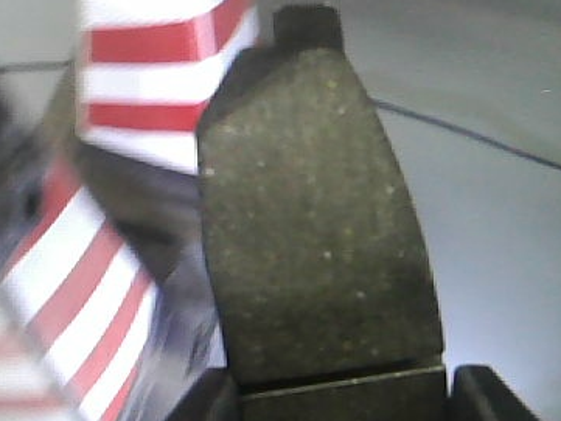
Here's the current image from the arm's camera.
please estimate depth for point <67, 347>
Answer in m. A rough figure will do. I'd say 0.7 metres.
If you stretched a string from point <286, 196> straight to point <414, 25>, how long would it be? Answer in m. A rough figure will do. They're about 1.3 metres apart.
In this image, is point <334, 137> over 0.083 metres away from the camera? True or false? True
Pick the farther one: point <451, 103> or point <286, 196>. My answer is point <451, 103>.
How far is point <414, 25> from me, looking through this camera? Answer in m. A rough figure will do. Its depth is about 1.3 metres.
